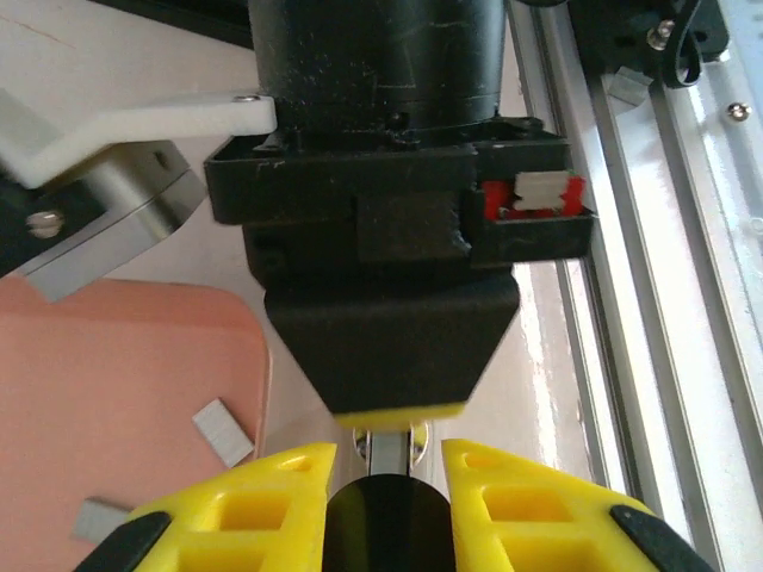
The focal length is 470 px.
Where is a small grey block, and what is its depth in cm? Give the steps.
Pixel: (223, 434)
Opposite edges: (210, 443), (237, 423)
Size in pixels = sqrt((237 - 210)^2 + (443 - 423)^2) = 34 px
Real size: about 1.2 cm
Depth = focal length * real size / size in pixels = 470 * 1.2 / 34 = 16.6 cm
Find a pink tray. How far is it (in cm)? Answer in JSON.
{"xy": [110, 370], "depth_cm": 18.5}
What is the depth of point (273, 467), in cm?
7.7
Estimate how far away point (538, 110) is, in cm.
22.2
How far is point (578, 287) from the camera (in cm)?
20.3
